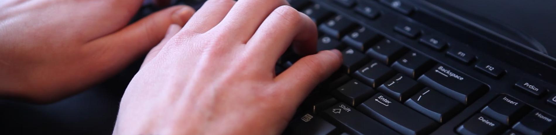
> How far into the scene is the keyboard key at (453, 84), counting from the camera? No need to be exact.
Approx. 0.40 m.
